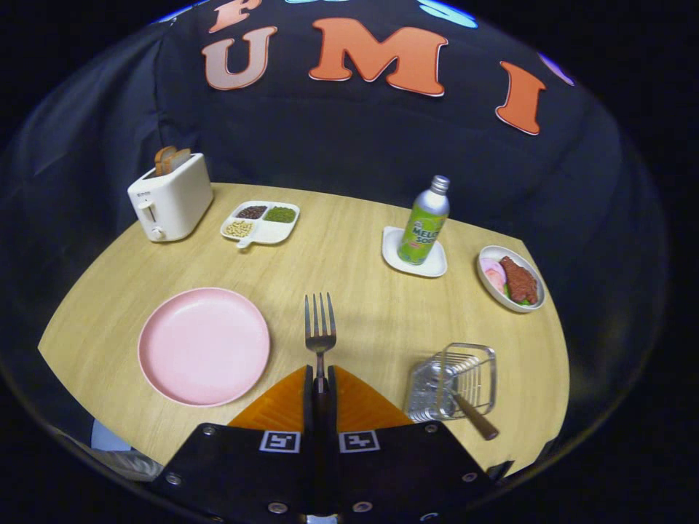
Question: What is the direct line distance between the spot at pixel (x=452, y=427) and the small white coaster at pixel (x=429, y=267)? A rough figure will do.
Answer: About 13 inches.

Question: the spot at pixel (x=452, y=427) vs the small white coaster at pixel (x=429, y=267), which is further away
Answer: The small white coaster at pixel (x=429, y=267).

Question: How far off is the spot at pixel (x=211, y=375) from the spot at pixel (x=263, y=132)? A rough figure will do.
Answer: About 30 inches.

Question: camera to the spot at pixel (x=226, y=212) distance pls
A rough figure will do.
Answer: About 21 inches.

